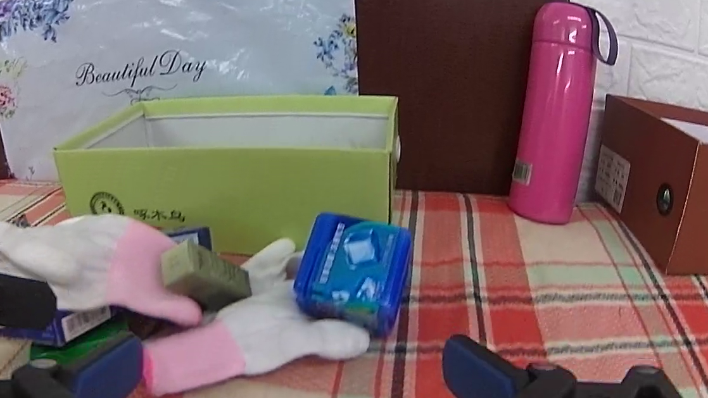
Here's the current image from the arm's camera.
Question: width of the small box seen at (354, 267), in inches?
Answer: That'd be about 2.4 inches.

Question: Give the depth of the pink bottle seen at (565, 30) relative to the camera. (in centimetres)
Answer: 33.4 centimetres.

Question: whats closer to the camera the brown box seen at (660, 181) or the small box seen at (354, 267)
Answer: Looks like the small box.

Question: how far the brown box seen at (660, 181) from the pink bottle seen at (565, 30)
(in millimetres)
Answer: Somewhere around 152 millimetres.

